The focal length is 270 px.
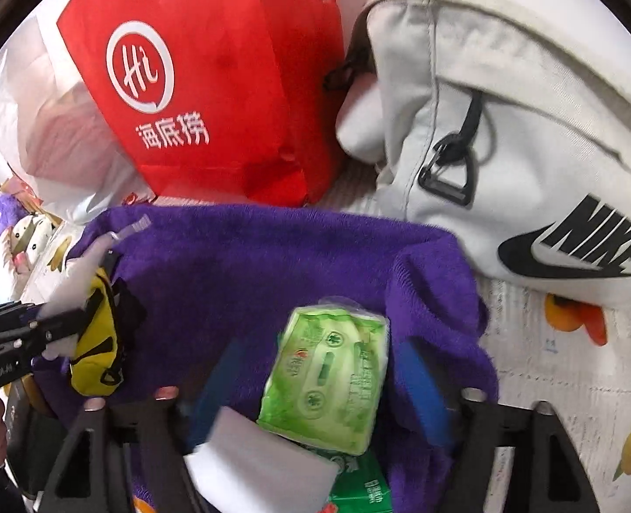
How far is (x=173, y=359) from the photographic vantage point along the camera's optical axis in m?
0.164

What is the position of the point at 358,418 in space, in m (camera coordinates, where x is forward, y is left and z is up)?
(0.086, -0.016, -0.060)

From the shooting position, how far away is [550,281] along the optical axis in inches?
5.00

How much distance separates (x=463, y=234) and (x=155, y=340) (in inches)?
8.96

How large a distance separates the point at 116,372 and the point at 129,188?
0.236 meters

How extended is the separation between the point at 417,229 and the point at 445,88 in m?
0.083

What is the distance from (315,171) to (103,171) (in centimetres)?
26.5

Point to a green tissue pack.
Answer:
(327,378)

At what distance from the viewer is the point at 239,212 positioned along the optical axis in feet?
0.615

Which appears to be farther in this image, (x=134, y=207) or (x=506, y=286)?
(x=134, y=207)

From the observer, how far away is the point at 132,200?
28.0cm

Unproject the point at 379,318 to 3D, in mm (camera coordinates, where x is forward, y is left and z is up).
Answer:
(134, -33, -32)

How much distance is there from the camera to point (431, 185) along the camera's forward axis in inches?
5.41

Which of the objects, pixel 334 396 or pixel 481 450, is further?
pixel 334 396

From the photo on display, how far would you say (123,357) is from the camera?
149 millimetres

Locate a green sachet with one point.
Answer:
(358, 500)

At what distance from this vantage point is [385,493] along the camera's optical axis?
9.1 centimetres

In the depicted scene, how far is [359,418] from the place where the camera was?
0.282 ft

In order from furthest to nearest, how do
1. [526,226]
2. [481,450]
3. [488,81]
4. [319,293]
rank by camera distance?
[319,293] > [526,226] > [488,81] > [481,450]

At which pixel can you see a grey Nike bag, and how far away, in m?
(534, 146), 0.090 m

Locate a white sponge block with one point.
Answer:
(258, 474)
